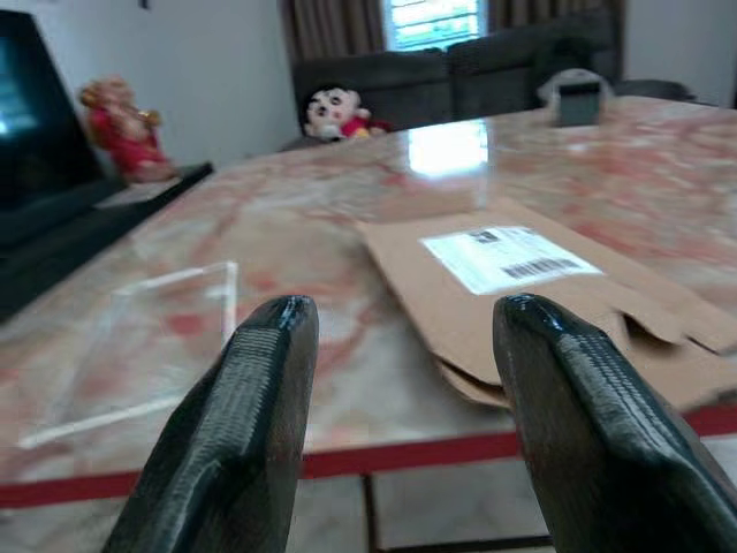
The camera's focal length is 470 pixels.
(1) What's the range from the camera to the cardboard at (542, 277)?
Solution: The cardboard at (542, 277) sits about 29.8 cm away.
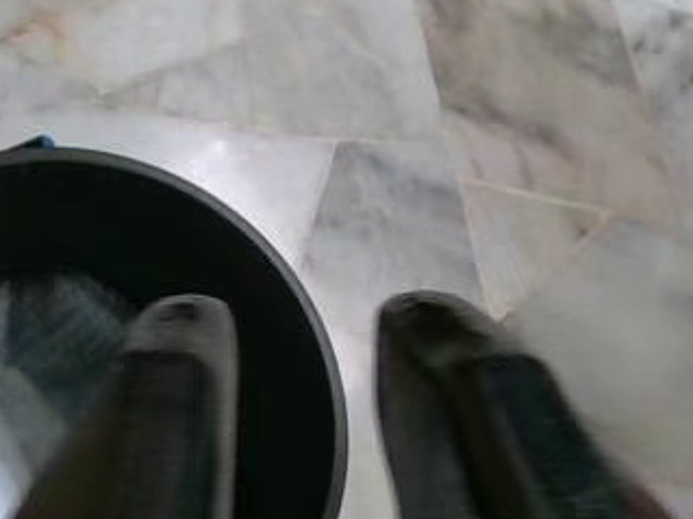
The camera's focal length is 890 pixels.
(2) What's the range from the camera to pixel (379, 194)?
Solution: Pixel (379, 194) sits about 92.6 cm away.
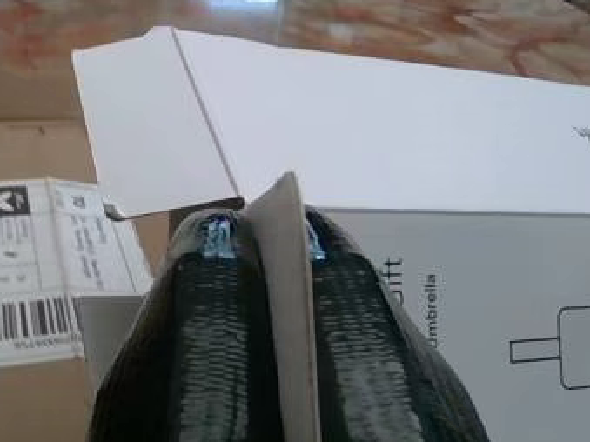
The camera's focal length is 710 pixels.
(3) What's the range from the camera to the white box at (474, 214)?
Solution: The white box at (474, 214) sits about 14.9 cm away.
